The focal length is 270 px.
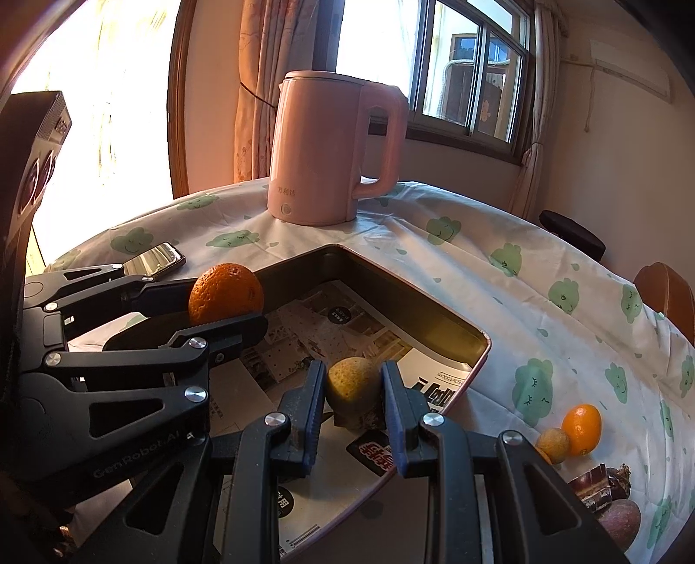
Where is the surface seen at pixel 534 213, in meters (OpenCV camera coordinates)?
(1.653, -0.768, 1.883)

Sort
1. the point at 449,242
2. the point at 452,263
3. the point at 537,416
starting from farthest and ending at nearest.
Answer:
the point at 449,242 → the point at 452,263 → the point at 537,416

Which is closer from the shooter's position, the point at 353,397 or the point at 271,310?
the point at 353,397

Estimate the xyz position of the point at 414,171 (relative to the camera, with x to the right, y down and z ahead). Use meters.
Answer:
(0.341, -0.679, 1.273)

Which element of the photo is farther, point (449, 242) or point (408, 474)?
point (449, 242)

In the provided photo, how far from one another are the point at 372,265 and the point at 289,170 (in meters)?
0.21

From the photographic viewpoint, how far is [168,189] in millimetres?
792

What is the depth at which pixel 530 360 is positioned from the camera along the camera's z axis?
19.0cm

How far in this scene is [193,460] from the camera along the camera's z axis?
0.05 metres

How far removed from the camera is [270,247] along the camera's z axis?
29.4 centimetres

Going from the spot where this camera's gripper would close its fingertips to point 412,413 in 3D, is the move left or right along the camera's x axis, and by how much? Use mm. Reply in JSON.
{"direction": "right", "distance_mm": 19}

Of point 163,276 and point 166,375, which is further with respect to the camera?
point 163,276

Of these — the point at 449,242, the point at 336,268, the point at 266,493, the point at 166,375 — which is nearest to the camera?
the point at 266,493

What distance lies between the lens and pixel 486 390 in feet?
0.55

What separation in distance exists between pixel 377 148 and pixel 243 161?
2.073 feet

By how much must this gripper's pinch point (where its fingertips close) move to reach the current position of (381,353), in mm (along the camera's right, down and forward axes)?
(21, 3, 59)

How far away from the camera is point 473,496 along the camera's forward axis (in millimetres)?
44

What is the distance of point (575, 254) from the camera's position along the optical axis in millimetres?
265

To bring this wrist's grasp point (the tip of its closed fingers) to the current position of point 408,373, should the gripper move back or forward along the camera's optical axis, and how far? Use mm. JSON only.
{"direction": "forward", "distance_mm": 46}

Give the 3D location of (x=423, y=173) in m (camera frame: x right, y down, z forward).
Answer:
(0.402, -0.688, 1.312)

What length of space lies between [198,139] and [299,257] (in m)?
0.90

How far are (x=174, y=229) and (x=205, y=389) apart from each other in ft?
1.03

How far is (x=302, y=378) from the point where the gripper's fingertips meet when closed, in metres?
0.05

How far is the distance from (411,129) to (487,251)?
3.668 feet

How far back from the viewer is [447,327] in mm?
172

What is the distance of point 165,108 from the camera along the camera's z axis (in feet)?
1.94

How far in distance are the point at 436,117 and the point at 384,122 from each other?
16.77 inches
